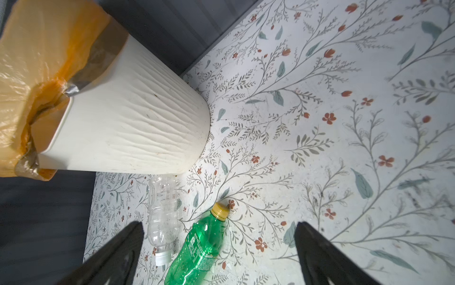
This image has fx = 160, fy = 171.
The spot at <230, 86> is 0cm above the floor.
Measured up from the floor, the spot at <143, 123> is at 16cm.
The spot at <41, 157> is 24cm above the floor.
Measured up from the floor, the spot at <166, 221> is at 4cm.
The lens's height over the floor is 27cm.
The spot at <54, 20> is 27cm above the floor.
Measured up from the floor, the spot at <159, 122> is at 13cm.
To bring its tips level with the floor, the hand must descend 18cm.
